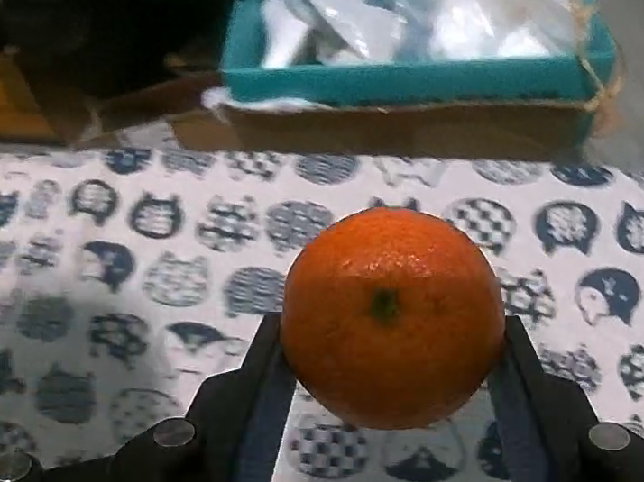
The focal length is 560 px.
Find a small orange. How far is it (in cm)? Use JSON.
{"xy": [391, 331], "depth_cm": 9.3}
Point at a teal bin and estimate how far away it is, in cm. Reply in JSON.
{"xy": [547, 78], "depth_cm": 46.6}
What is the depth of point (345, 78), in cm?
46.2
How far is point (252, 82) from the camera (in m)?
0.47
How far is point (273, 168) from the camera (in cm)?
35.0
